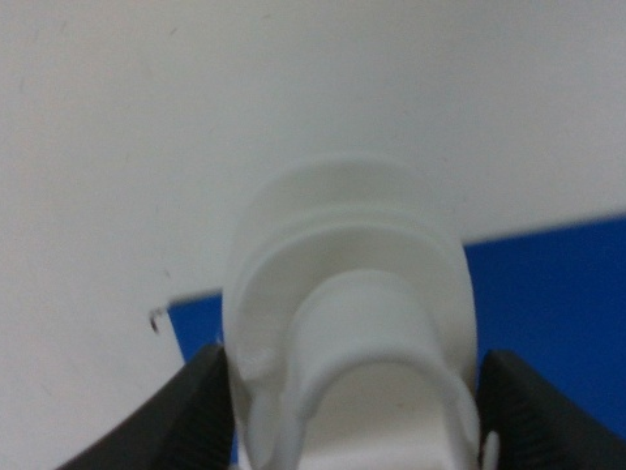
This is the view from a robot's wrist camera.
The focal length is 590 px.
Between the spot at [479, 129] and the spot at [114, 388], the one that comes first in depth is the spot at [479, 129].
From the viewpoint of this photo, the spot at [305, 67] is 18.1 centimetres away.
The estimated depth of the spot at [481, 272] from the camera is 18.2 centimetres.
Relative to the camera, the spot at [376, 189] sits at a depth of 17.8 centimetres.
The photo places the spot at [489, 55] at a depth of 17.0 centimetres.
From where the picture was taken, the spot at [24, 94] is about 19.0 centimetres away.
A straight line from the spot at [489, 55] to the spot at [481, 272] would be 6.4 centimetres long.
